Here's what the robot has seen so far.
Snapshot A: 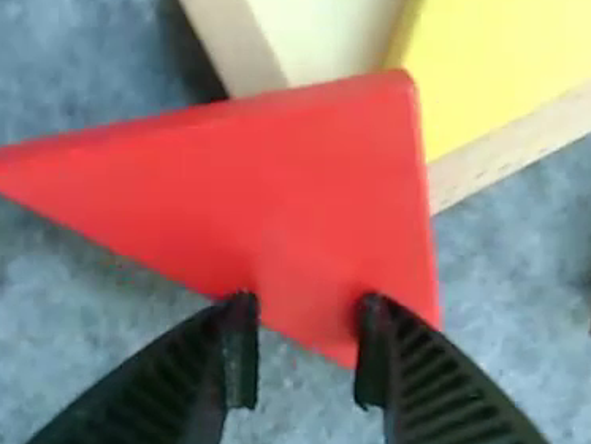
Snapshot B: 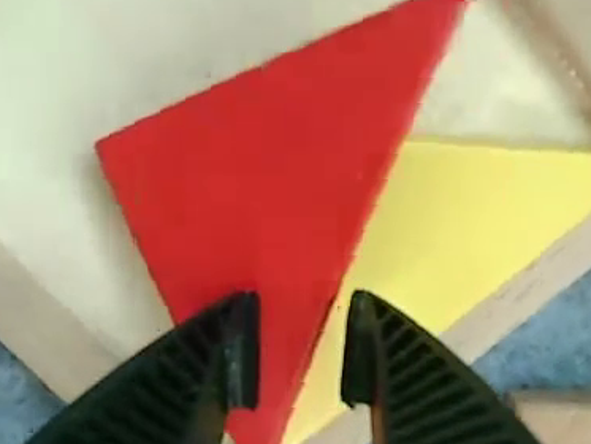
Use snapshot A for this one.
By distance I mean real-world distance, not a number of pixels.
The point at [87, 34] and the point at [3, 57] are 14 mm apart.
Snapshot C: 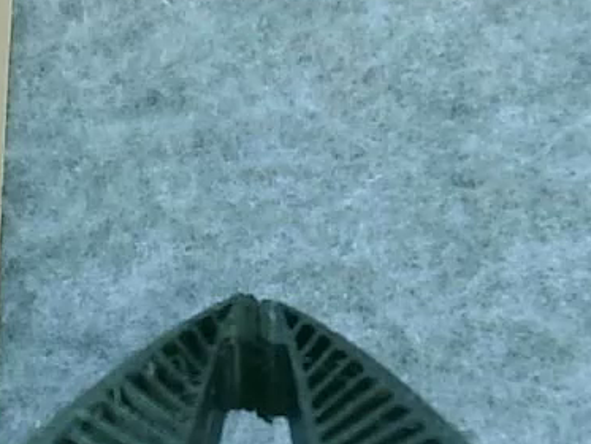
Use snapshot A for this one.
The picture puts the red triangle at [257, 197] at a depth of 109 mm.
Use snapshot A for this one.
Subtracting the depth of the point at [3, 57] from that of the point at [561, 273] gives 25 mm.
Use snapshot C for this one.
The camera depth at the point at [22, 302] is 165 mm.
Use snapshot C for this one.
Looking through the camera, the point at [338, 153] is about 163 mm away.
